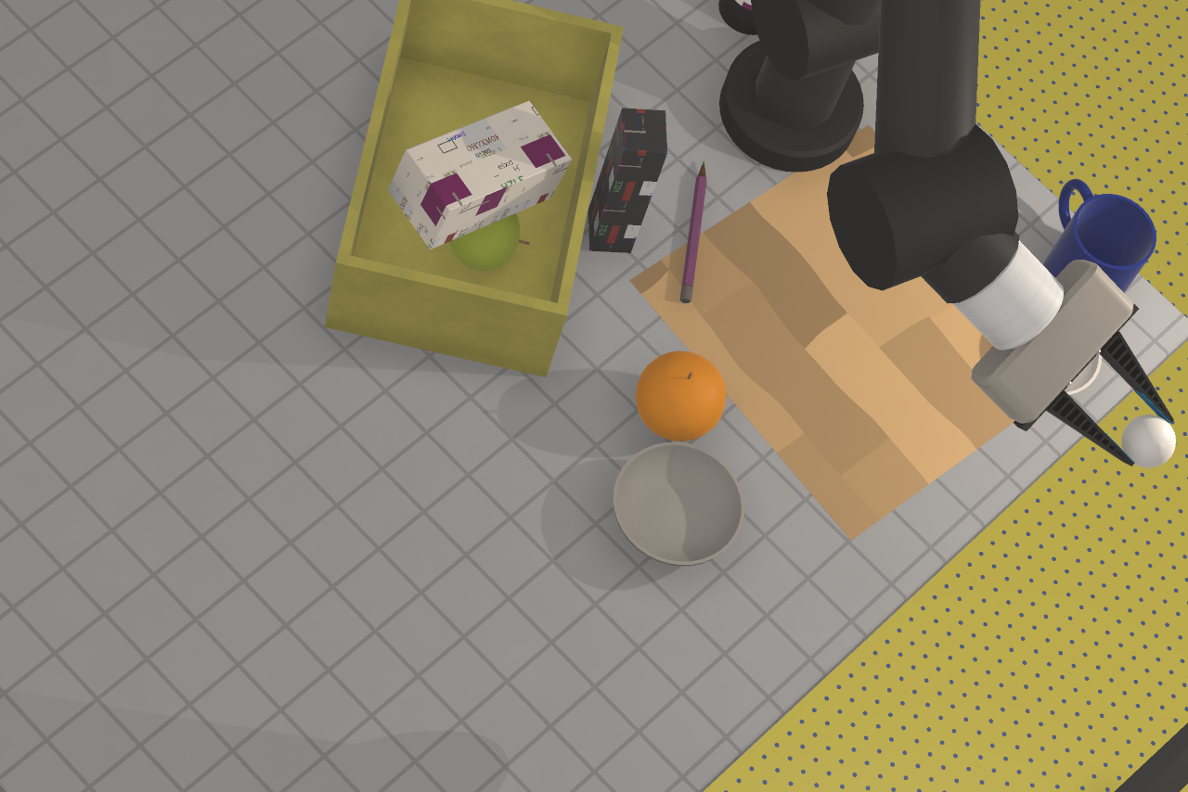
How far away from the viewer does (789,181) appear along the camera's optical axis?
263.4cm

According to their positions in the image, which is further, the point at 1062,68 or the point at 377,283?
the point at 1062,68

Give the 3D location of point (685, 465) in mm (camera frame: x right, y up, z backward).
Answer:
(80, -60, -2475)

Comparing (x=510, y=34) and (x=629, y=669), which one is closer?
(x=629, y=669)

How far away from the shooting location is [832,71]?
8.310 ft

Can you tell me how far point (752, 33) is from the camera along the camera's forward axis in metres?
2.696

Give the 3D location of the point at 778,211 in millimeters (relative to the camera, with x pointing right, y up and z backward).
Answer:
(170, 170, -2617)

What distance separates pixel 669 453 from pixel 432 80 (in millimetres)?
429

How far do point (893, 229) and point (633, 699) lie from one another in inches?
19.88

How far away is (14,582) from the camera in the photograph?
7.680ft

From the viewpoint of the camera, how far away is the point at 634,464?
96.65 inches

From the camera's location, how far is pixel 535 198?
2.492 m

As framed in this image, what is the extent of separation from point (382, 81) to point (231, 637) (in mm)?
503

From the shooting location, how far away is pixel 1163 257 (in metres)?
3.663

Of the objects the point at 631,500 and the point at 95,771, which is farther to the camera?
the point at 631,500

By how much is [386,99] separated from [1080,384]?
0.680 meters

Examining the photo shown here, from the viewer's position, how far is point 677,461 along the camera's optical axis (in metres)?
2.473

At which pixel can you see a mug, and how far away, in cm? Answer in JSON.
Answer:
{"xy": [1103, 235], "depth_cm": 262.9}
